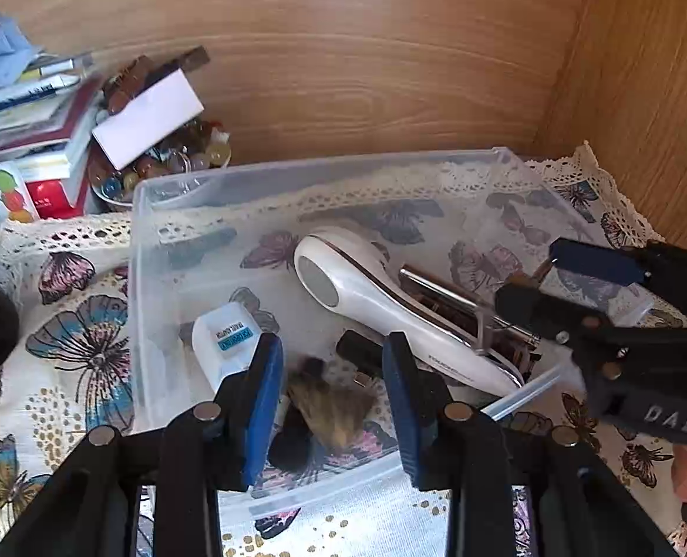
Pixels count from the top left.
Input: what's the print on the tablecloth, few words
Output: butterflies, plus gold dots
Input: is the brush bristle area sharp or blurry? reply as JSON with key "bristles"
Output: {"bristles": "blurry"}
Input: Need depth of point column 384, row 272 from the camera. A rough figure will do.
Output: ~191 millimetres.
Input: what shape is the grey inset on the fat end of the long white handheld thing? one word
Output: oval
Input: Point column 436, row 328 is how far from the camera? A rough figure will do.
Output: ~174 millimetres.
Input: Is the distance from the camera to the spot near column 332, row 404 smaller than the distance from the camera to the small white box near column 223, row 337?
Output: No.
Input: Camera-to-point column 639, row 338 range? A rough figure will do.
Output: ~90 millimetres.
